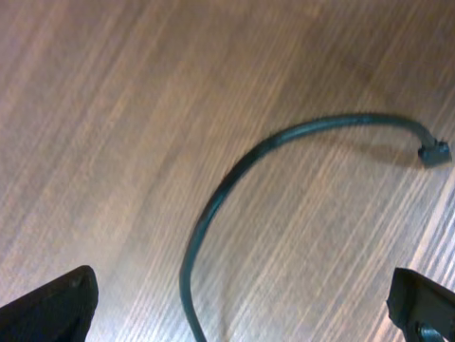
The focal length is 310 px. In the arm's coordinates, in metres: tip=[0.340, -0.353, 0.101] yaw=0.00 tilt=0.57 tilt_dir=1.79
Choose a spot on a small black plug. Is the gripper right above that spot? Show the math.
Small black plug: at (435, 156)
Going straight down, the gripper lands at: (271, 245)
Error right in the picture ~ 0.102 m
Error up in the picture ~ 0.057 m
Picture right, in the arm's axes = (cos(yaw), sin(yaw)) = (cos(0.00), sin(0.00)) = (1.000, 0.000)
Picture up, in the arm's axes = (-sin(yaw), cos(yaw)) = (0.000, 1.000)
Move = error right * picture right + error up * picture up = 0.102 * (1.000, 0.000) + 0.057 * (0.000, 1.000) = (0.102, 0.057) m
New position = tip + move = (0.340, -0.353) + (0.102, 0.057) = (0.442, -0.296) m
Distance to move = sqrt(0.102**2 + 0.057**2) = 0.117 m
Lined up (within 0.02 m)? 0.117 >= 0.02, so no
